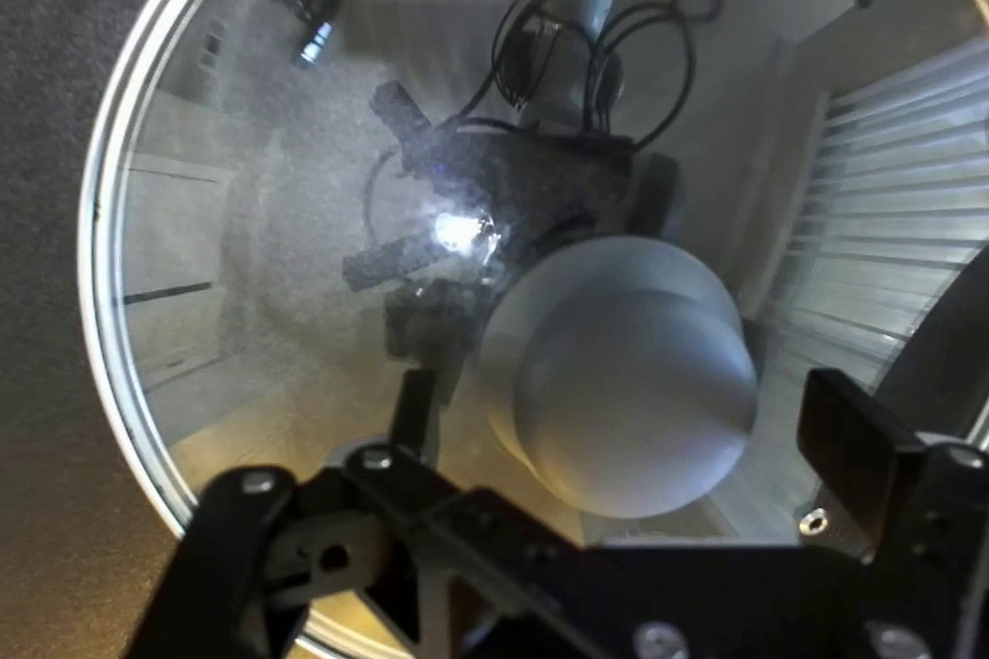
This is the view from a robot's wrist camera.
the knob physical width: 4.8 cm.
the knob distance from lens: 13.1 cm.
